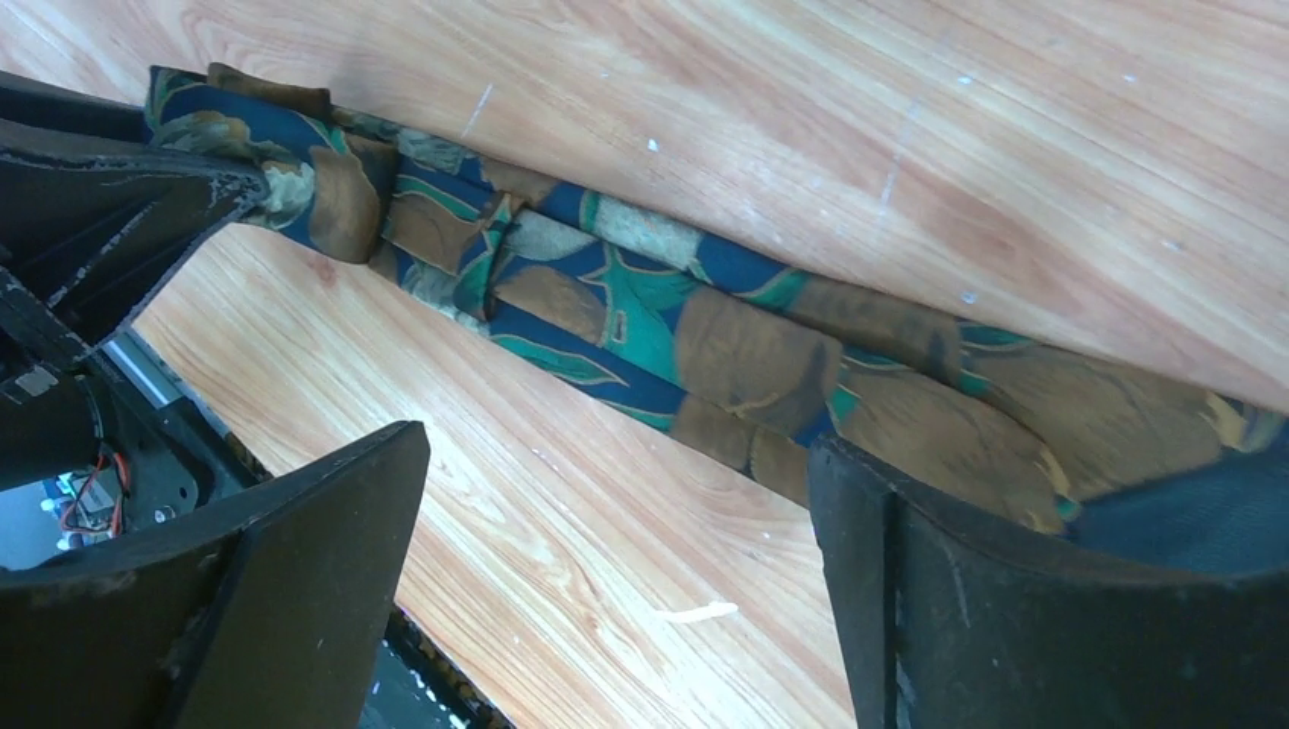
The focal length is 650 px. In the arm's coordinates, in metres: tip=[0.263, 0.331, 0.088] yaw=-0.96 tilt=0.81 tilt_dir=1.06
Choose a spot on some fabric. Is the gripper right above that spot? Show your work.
Fabric: pixel (754, 356)
Spot straight below the gripper: (703, 388)
Offset right in the picture ≈ 0.017 m
Offset up in the picture ≈ 0.012 m
Picture right, in the arm's axes = (cos(yaw), sin(yaw)) = (cos(-0.96), sin(-0.96)) = (0.574, -0.819)
Picture up, in the arm's axes = (-sin(yaw), cos(yaw)) = (0.819, 0.574)
Move = offset right × picture right + offset up × picture up = 0.017 × (0.574, -0.819) + 0.012 × (0.819, 0.574) = (0.020, -0.007) m
Goal = tip + move = (0.263, 0.331) + (0.020, -0.007) = (0.283, 0.324) m
Distance to move = √(0.020² + (-0.007)²) = 0.021 m
Lined up (within 0.02 m)? 0.021 ≥ 0.02, so no
